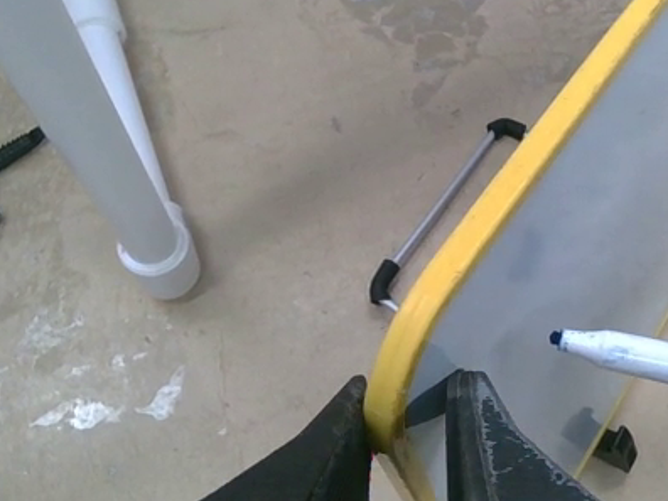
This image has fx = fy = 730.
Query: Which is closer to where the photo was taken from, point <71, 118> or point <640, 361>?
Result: point <640, 361>
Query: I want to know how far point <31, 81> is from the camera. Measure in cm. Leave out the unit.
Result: 23.9
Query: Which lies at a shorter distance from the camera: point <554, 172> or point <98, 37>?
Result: point <554, 172>
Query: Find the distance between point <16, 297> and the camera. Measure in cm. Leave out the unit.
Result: 41.4
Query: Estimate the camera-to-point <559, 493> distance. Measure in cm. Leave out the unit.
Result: 8.6
